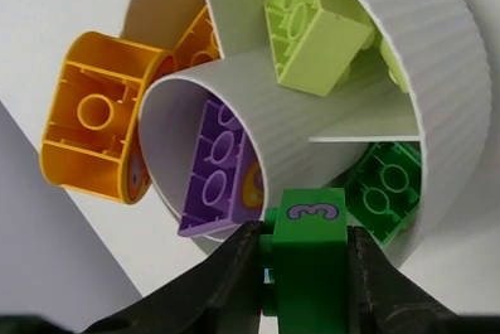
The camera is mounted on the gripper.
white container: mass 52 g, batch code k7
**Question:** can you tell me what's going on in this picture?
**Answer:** a dark gripper is holding a green toy brick with a number on it over a white round container with compartments, with more colorful bricks in and around it.

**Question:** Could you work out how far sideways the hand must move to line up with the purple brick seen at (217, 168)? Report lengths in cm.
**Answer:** left: 3.5 centimeters

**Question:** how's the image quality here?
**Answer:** a bit soft and dim, but readable

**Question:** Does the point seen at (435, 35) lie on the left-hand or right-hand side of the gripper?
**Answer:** right

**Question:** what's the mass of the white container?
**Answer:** the white container's mass is 52 g.

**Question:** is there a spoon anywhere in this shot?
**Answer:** no, there's no spoon

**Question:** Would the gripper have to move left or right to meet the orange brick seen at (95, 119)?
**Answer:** left

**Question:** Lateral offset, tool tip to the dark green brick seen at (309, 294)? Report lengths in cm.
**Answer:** right: 0.3 centimeters

